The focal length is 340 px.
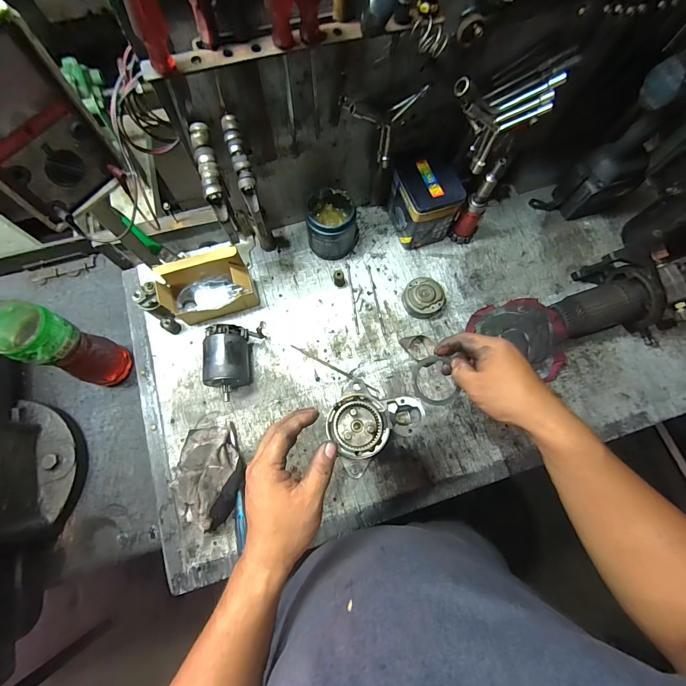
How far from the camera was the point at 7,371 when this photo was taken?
581 mm

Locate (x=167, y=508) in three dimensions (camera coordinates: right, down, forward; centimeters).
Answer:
(-28.3, 26.8, 54.6)

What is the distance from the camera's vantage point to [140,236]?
0.585 meters

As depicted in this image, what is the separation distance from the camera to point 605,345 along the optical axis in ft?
2.101

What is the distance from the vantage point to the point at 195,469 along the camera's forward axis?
0.547m

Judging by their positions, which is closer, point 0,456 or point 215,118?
point 215,118

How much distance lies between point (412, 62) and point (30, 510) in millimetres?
842

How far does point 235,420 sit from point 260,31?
526 millimetres

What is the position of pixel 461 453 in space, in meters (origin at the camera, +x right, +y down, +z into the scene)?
(0.202, 0.189, 0.576)

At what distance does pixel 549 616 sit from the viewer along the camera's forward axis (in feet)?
0.793

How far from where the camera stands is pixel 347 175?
612 millimetres

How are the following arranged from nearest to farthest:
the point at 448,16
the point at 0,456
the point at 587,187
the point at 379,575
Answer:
1. the point at 379,575
2. the point at 448,16
3. the point at 0,456
4. the point at 587,187

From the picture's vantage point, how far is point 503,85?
1.621 ft

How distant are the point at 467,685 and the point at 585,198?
759 mm

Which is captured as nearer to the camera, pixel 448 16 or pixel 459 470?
pixel 448 16

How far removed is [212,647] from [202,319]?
478 millimetres

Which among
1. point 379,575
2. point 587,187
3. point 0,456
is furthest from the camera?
point 587,187

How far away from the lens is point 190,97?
413 millimetres

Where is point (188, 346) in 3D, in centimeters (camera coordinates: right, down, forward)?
(-28.7, 0.6, 62.5)

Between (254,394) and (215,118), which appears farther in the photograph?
(254,394)

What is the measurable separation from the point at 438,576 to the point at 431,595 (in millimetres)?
20

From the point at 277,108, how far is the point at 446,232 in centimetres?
38.0

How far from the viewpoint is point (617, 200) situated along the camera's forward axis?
26.94 inches
